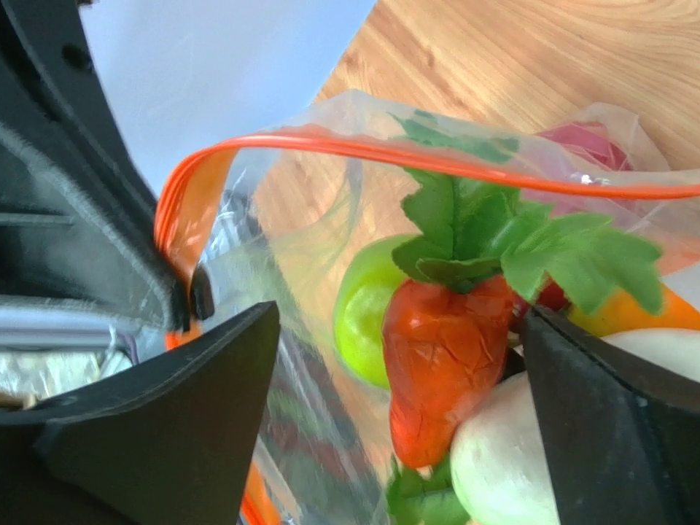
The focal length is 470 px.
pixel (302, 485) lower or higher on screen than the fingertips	Lower
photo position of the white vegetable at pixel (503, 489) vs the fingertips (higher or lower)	Lower
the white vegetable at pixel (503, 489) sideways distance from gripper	Right 1.5 in
